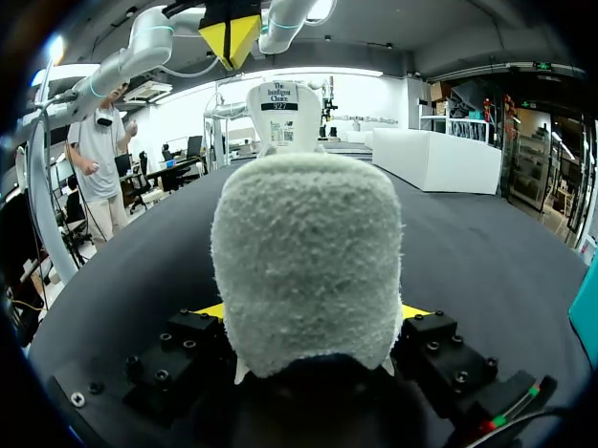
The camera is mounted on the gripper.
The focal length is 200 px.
[request] Guess how far point (415, 157) is from the lens. (in centimetres)
[reply] 40.4 centimeters
[request] depth of point (236, 292)
(in centimetres)
[reply] 5.7 centimeters
[request] Say the depth of point (415, 134). (in centimetres)
[reply] 38.1 centimeters
[request] What is the distance between the camera and point (188, 143)? (in centimetres)
[reply] 182.7 centimeters
